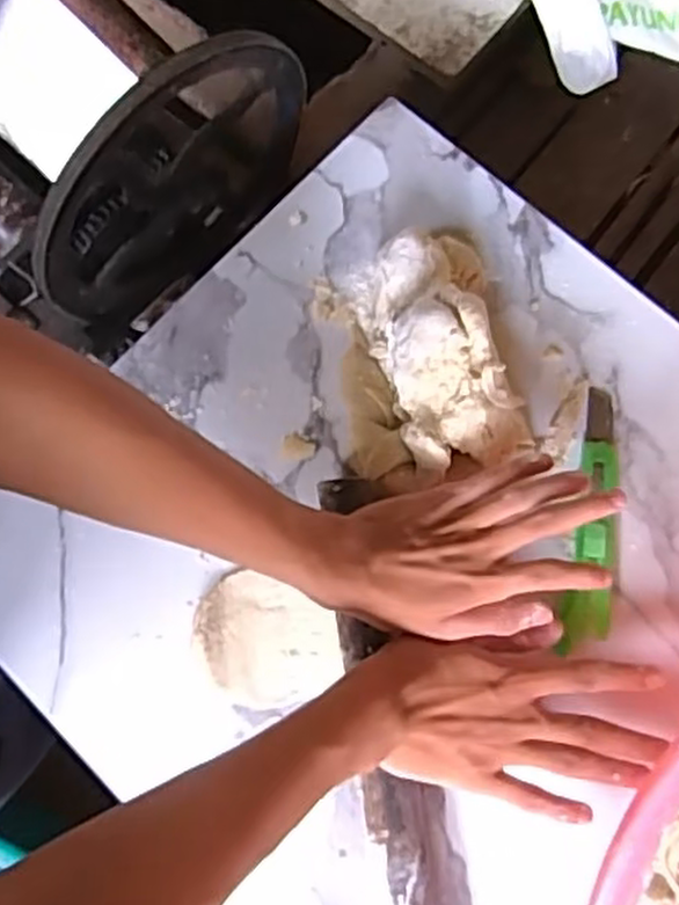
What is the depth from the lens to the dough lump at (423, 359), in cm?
57.5
